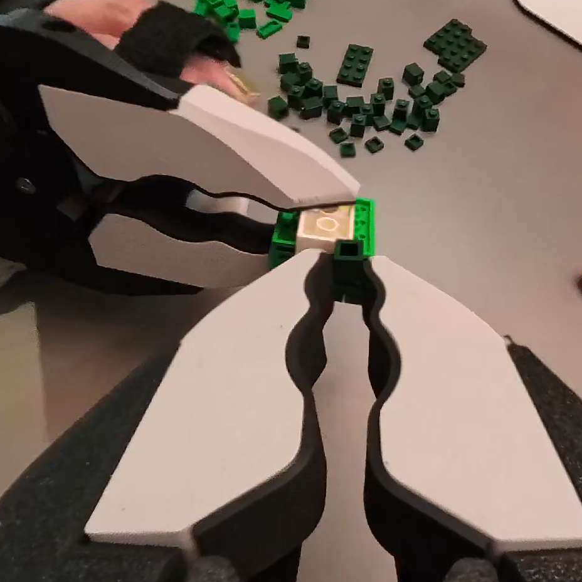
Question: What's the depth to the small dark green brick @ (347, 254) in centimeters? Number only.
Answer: 14.6

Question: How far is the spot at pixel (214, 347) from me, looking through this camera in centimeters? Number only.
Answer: 9.5

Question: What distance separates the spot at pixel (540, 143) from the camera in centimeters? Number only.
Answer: 28.0

